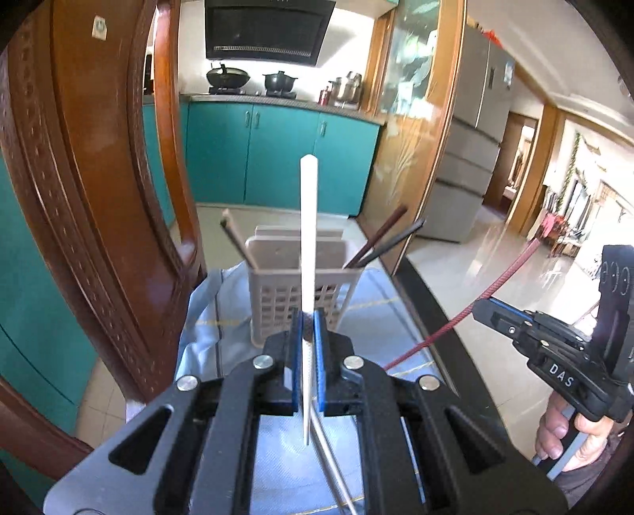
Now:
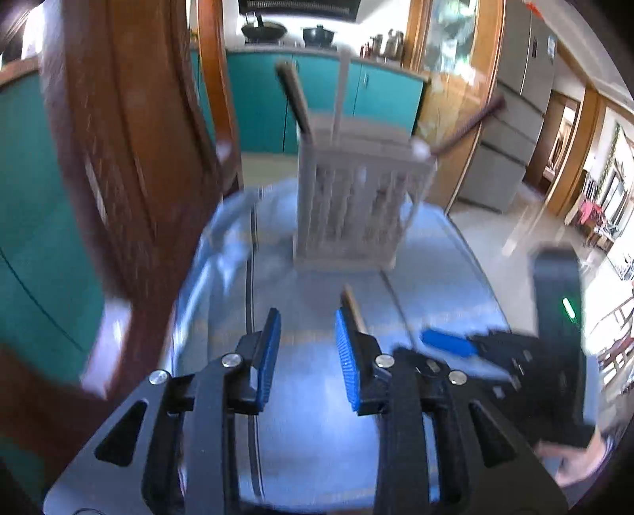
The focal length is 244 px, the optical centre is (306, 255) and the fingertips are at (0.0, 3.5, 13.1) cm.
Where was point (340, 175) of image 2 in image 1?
[280, 292]
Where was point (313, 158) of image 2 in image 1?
[259, 281]
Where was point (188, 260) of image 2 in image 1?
[174, 359]
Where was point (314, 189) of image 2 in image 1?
[261, 301]
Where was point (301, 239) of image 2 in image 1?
[255, 329]
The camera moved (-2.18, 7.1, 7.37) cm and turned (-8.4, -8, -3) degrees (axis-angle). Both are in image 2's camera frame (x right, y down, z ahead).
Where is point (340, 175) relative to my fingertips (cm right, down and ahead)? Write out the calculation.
In image 1: (280, 292)
Lens distortion: small
Corrected for the turn = (280, 292) rotated by (8.4, 8, 3) degrees = (313, 255)
Parallax in y = 255 - 175 = 80 px
Pixels from centre = 255 - 255 = 0 px
Depth = (focal length * move down - pixels from centre * move ahead) / parallax = (244 * 7.1 - 0 * 7.37) / 80 = (1732.4 - 0) / 80 = 1732.4 / 80 = 21.7 cm
Right of the camera ~ 3.1 cm
Down from the camera ~ -7.5 cm
From the fingertips = (right, down, depth) - fingertips = (3.1, -7.5, 21.7) - (0.0, 3.5, 13.1) = (3.1, -11.0, 8.6) cm
If I closed now, would that point be between the fingertips? no
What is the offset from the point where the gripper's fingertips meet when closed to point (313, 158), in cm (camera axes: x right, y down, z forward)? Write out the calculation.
In image 1: (259, 281)
Lens distortion: too large to triangulate
Depth by eye ~ 19.7 cm
Right of the camera ~ 0.6 cm
Down from the camera ~ -8.3 cm
From the fingertips = (right, down, depth) - fingertips = (0.6, -8.3, 19.7) - (0.0, 3.5, 13.1) = (0.6, -11.8, 6.6) cm
If I closed now, would that point be between the fingertips? no
